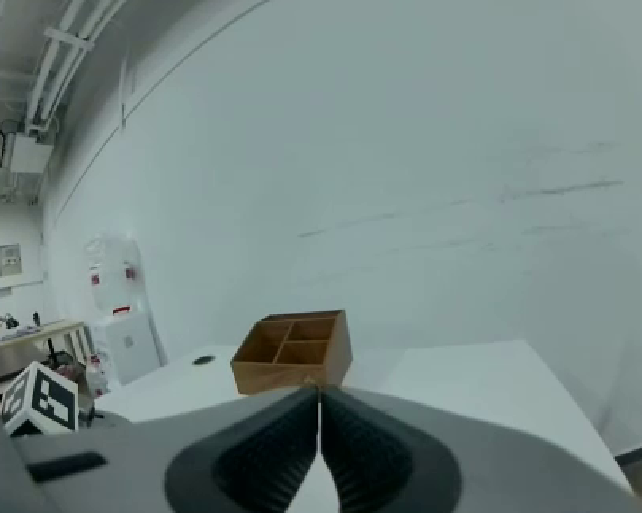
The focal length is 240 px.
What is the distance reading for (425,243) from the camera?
0.658 meters

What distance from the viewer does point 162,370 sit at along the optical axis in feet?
1.856

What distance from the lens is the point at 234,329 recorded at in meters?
0.969

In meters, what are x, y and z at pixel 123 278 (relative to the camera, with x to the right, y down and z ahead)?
(-1.185, 0.124, 1.186)

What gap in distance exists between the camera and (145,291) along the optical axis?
4.121 feet

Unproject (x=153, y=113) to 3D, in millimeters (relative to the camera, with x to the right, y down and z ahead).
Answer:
(-988, -866, 1139)

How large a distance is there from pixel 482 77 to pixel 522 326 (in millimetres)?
734

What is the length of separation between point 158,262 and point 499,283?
151.4 centimetres

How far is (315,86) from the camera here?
74.9 cm

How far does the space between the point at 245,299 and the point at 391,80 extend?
939 mm

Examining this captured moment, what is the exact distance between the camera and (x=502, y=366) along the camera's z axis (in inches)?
13.64

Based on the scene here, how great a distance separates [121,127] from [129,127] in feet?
0.460

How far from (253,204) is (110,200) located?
1422mm

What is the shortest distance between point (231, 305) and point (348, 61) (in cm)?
103.1

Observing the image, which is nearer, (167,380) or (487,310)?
(167,380)

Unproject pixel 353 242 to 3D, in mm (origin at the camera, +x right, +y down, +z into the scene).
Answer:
(101, -45, 741)

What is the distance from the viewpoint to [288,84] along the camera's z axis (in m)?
0.786

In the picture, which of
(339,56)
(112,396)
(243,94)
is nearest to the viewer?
(112,396)

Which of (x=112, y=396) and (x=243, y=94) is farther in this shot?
(x=243, y=94)

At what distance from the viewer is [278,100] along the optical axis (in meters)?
0.806

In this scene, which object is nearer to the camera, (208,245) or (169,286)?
(208,245)

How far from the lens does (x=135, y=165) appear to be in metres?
1.225

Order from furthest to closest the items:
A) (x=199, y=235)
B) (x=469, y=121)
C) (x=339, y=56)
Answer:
(x=199, y=235)
(x=339, y=56)
(x=469, y=121)
